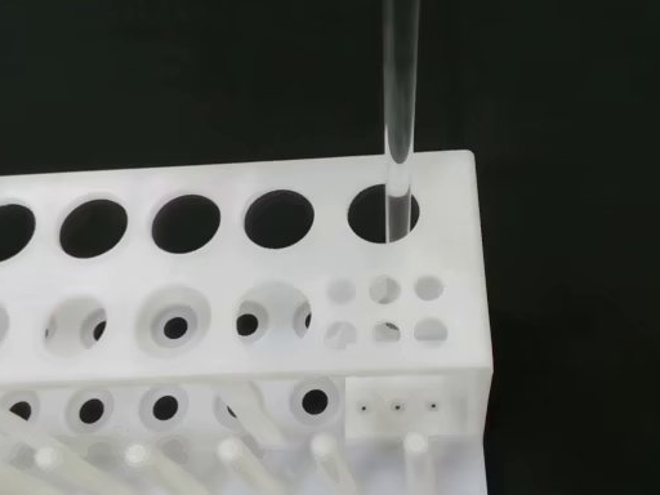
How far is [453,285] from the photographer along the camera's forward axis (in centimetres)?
22.0

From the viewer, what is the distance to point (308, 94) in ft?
1.219

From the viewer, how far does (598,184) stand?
33.1 cm

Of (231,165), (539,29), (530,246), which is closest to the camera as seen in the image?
(231,165)

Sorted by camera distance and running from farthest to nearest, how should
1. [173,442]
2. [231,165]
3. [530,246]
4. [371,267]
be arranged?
[530,246], [173,442], [231,165], [371,267]

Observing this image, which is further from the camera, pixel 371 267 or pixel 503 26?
pixel 503 26

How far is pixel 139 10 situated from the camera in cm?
40.9

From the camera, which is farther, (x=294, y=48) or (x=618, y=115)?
(x=294, y=48)

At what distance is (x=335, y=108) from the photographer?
14.39 inches

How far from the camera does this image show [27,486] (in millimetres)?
267

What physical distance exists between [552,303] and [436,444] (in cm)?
7.6

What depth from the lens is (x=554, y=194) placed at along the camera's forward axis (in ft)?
1.088

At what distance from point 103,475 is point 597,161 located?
23.2cm

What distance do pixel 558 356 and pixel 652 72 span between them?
0.146m

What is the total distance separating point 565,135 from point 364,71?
99 mm

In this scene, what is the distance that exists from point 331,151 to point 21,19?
7.30 inches

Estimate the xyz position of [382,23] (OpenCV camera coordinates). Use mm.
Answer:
(26, -110, 387)

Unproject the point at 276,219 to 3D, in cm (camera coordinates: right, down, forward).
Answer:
(-2.3, -1.2, 34.6)

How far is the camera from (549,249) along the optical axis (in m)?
0.320

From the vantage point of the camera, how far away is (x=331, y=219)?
23.4 cm

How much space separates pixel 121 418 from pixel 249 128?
142 millimetres

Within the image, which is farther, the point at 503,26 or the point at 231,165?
the point at 503,26

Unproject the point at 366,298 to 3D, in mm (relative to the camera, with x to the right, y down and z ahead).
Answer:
(10, 14, 222)
